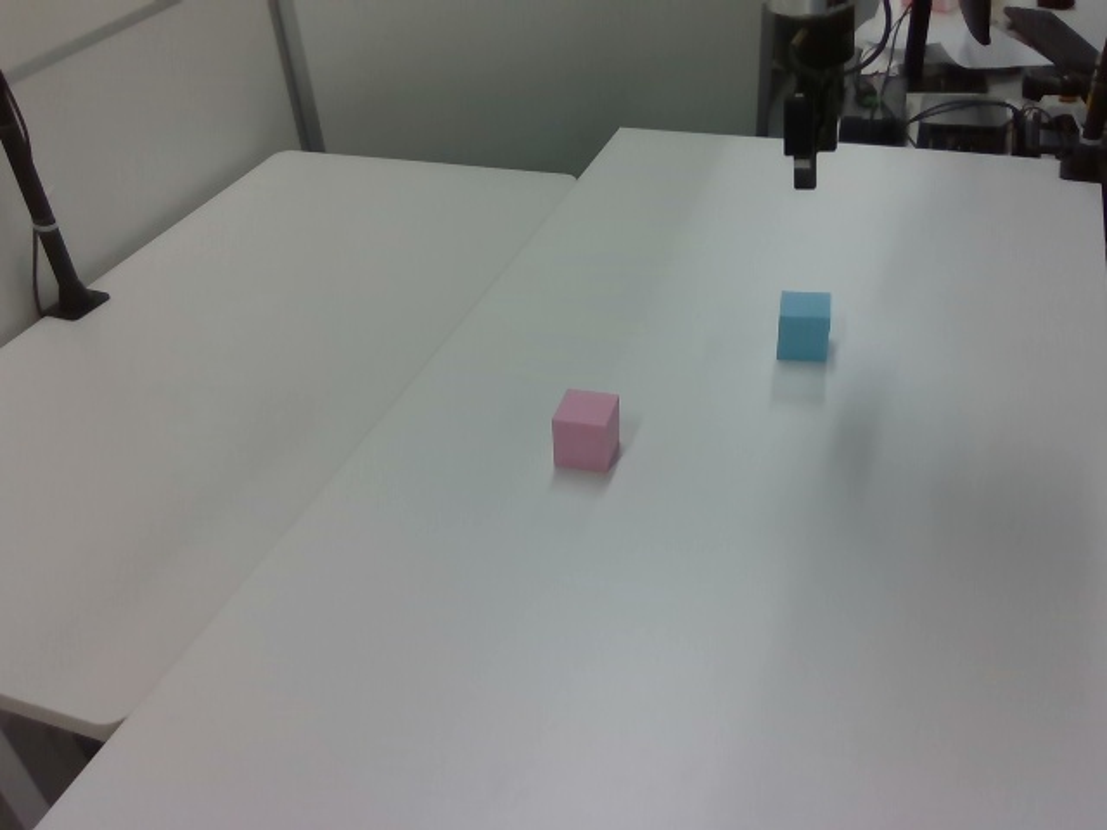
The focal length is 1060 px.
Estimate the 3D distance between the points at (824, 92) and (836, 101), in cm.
5.3
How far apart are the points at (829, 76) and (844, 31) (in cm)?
6.6
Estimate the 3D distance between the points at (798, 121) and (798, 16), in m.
0.096
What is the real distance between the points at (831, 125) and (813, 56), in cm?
13.0
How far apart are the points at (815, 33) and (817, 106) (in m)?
0.072
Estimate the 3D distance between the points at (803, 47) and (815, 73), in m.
0.028
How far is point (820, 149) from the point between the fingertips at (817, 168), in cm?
4.4
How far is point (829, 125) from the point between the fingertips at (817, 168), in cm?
5.2
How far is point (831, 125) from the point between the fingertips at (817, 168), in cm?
5.3
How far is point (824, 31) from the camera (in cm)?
98.9
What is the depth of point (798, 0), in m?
0.971
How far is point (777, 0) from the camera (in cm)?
98.6
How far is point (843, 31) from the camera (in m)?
0.996
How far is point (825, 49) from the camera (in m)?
0.998
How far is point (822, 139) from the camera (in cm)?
113.2
